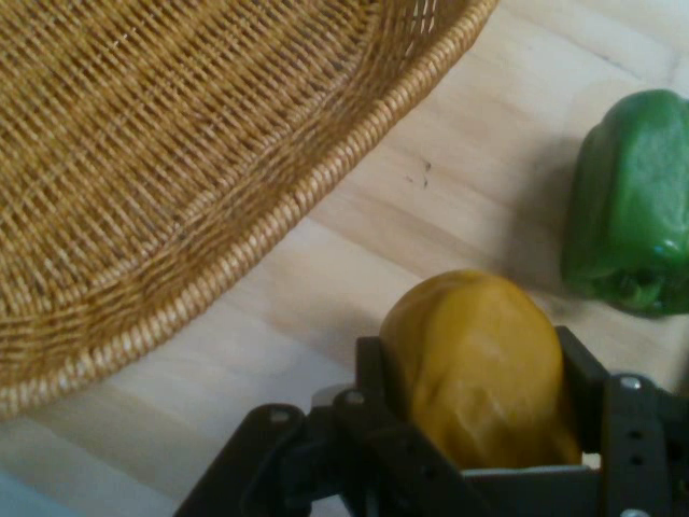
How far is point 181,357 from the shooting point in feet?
0.83

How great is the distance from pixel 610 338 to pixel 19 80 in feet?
0.89

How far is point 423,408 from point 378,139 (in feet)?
0.38

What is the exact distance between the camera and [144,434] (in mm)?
243

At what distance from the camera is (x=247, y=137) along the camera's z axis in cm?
28.0

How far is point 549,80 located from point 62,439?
259 mm

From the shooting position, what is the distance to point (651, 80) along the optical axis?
1.035 feet

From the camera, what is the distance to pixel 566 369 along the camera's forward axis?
162 mm

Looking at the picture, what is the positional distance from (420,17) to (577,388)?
0.19m

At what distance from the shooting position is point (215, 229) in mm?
261

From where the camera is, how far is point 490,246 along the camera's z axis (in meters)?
0.28

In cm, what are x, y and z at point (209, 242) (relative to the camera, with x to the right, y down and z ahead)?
(-5.4, -0.6, 25.9)

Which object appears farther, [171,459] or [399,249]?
[399,249]

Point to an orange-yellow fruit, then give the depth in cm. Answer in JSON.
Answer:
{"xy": [480, 365], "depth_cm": 15.1}

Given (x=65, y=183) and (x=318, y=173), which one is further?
(x=65, y=183)

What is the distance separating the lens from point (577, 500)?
10.7cm

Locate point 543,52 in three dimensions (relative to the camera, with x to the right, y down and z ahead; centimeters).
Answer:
(9.5, -9.8, 31.4)

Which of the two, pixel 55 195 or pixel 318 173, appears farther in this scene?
pixel 55 195
